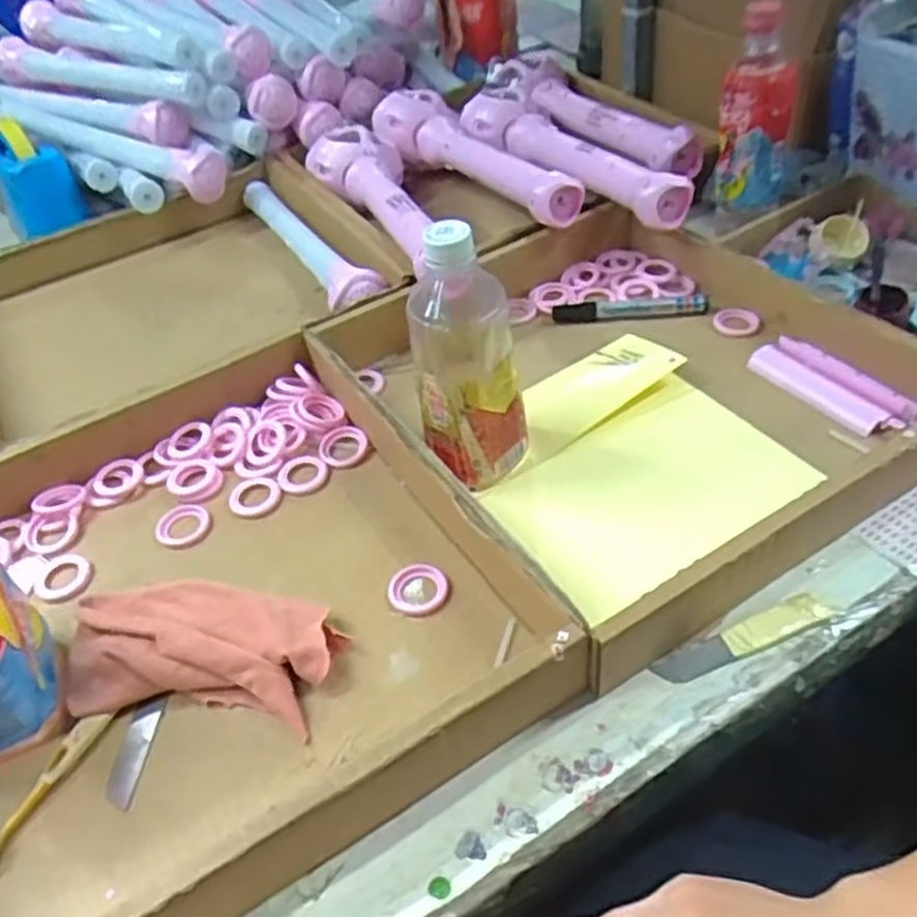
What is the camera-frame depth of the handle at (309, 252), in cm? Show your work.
Edges: (245, 188), (377, 294)
Real size across the view: about 16.7 cm
Apparent size = sqrt((377 - 245)^2 + (294 - 188)^2) = 169 px
Focal length: about 810 px
Distance from the camera = focal length * real size / apparent size = 810 * 16.7 / 169 = 80.0 cm
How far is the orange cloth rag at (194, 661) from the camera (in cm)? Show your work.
Edges: (71, 643), (331, 670)
Real size across the view: about 15.6 cm
Apparent size = sqrt((331 - 71)^2 + (670 - 643)^2) = 261 px
Distance from the camera = focal length * real size / apparent size = 810 * 15.6 / 261 = 48.4 cm
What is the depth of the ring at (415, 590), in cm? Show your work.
Edges: (386, 590), (450, 590)
Real size across the view: about 4.0 cm
Apparent size = 450 - 386 = 64 px
Distance from the camera = focal length * real size / apparent size = 810 * 4.0 / 64 = 50.6 cm
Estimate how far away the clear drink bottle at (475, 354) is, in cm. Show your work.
Edges: (444, 219), (484, 489)
Real size across the view: about 18.3 cm
Apparent size = sqrt((484 - 444)^2 + (489 - 219)^2) = 273 px
Distance from the camera = focal length * real size / apparent size = 810 * 18.3 / 273 = 54.3 cm
